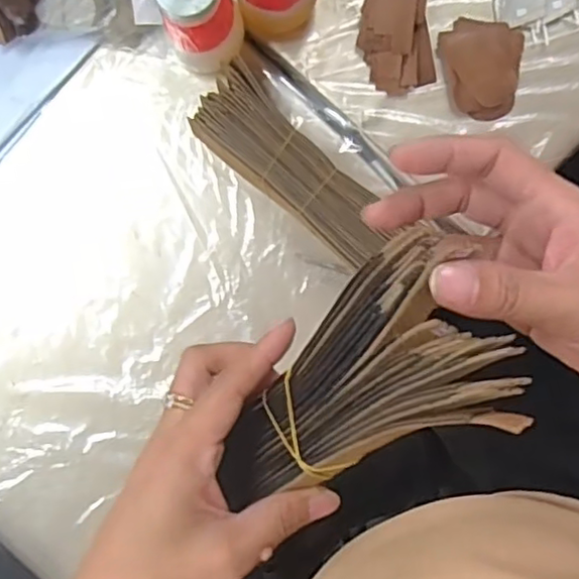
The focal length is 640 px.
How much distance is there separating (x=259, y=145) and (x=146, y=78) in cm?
12.5

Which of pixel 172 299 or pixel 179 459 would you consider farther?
pixel 172 299

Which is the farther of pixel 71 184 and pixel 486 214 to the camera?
pixel 71 184

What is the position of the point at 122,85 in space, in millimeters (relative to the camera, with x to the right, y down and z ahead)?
(-147, -181, 546)

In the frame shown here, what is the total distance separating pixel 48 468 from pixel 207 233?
0.858 feet

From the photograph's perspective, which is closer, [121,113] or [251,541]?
[251,541]

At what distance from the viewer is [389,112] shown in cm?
54.7

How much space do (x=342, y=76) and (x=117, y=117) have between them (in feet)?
0.66

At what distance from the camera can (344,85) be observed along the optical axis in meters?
0.55

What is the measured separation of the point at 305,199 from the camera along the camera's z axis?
1.708 ft

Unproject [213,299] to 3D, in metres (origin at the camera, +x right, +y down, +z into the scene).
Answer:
(-0.068, 0.008, 0.562)

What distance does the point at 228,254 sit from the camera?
1.838 ft

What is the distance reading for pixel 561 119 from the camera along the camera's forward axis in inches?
21.61

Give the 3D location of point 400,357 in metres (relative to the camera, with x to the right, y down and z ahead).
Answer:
(0.042, 0.025, 0.247)

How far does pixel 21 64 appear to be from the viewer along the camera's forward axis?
53.8 centimetres

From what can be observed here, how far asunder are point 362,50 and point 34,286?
35.4 cm

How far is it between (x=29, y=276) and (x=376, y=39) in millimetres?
365

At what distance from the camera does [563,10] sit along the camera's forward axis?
0.53 m

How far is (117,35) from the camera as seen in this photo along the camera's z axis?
52.5cm

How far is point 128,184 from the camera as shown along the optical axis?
1.816 ft

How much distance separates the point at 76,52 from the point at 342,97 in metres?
0.24
